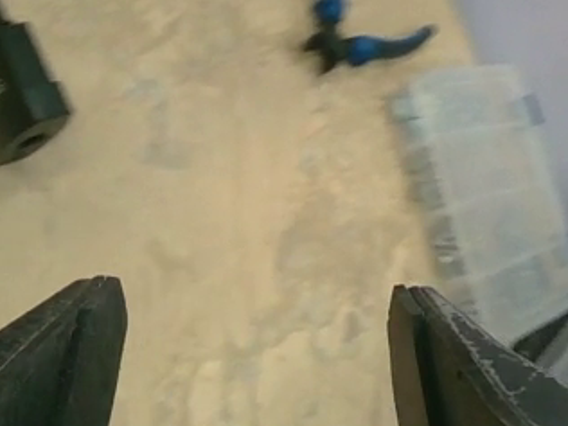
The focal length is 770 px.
Operator: In this picture, how far from the camera is the spot at (x=191, y=69) in mm? Leave out the unit.
Robot: 465
Operator: How much is the distance from the spot at (x=160, y=304) to the spot at (x=513, y=211) in mm? Leave out the unit.
Robot: 296
Operator: Need to know the nearer one: the spot at (x=505, y=416) or the spot at (x=160, y=304).
Robot: spot at (x=505, y=416)
